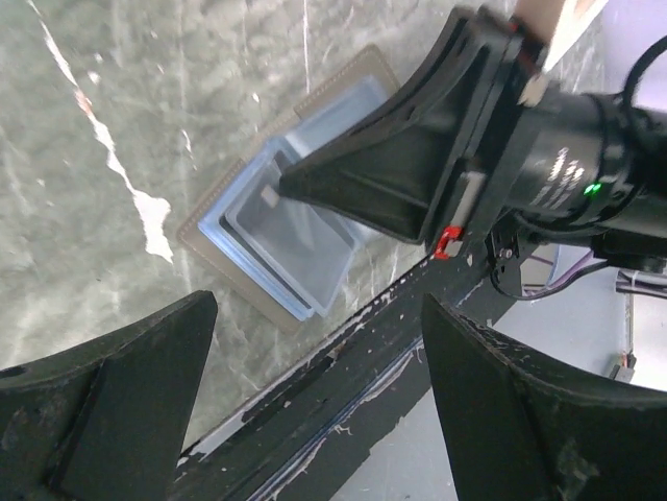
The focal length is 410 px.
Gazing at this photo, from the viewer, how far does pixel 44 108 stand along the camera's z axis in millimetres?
172

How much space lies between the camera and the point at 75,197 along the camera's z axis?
184 mm

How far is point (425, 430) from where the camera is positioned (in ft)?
1.239

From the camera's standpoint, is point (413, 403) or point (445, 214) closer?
point (445, 214)

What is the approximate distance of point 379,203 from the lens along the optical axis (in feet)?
0.695

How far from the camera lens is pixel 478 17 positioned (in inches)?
6.28

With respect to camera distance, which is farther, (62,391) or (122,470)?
(122,470)

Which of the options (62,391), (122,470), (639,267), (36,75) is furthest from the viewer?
(639,267)

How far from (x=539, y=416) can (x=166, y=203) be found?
191 mm

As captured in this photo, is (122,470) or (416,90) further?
(416,90)

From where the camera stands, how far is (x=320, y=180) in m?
0.209

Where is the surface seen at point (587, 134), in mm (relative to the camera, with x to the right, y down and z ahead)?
(106, -50, 168)

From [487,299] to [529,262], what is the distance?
9.5 centimetres

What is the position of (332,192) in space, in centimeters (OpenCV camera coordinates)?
(0.0, -3.1, 21.3)

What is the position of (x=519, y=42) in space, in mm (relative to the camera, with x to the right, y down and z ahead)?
(67, -75, 144)

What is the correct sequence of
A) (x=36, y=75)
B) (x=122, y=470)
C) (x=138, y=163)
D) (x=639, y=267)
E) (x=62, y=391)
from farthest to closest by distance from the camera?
(x=639, y=267) → (x=138, y=163) → (x=36, y=75) → (x=122, y=470) → (x=62, y=391)

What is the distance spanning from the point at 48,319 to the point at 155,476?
11.5 centimetres

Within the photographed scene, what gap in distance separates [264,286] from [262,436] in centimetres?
10.1

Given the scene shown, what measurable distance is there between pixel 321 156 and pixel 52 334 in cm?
15.1

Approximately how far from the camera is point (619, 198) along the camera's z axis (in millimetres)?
181

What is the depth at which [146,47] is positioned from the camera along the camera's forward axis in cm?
19.3

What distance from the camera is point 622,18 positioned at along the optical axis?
53.6 centimetres

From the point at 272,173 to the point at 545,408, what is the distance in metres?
0.181
